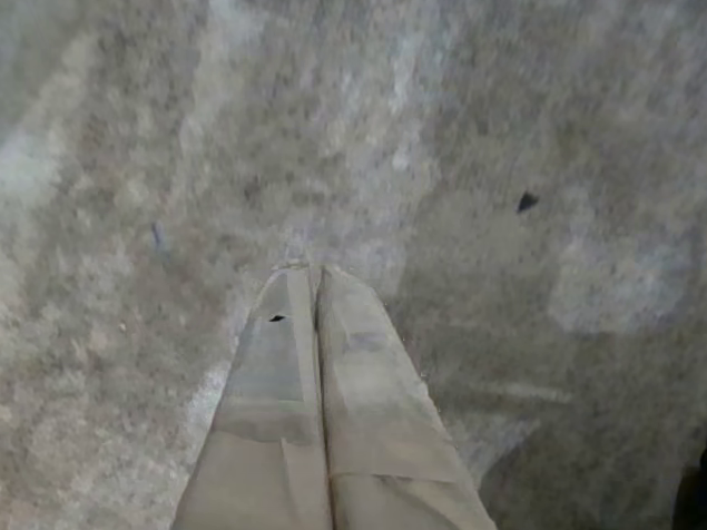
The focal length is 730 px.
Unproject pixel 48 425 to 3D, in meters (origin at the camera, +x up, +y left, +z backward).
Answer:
(-0.118, 0.224, -0.496)

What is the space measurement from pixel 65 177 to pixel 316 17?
0.199m

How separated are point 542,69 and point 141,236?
288mm

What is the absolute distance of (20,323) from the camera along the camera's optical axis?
485mm

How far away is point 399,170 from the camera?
0.503 metres

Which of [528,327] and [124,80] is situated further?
[528,327]

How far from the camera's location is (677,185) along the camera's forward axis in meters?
0.525

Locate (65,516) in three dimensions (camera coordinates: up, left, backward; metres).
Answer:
(-0.190, 0.218, -0.507)

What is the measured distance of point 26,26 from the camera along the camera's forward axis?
46.3 cm

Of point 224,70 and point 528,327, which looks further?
point 528,327

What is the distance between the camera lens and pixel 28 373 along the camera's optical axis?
49.0cm

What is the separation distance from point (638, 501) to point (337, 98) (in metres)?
0.364

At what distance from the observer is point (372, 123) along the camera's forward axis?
0.497 meters

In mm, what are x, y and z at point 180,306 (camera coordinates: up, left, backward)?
(-30, 123, -497)

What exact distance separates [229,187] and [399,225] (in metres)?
0.118

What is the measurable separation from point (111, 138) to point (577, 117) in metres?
0.310

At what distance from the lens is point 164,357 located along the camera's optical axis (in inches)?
19.69

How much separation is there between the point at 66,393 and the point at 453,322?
282 mm

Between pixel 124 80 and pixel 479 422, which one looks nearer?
pixel 124 80

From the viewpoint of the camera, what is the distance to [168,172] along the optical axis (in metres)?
0.485

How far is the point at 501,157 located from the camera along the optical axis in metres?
0.509
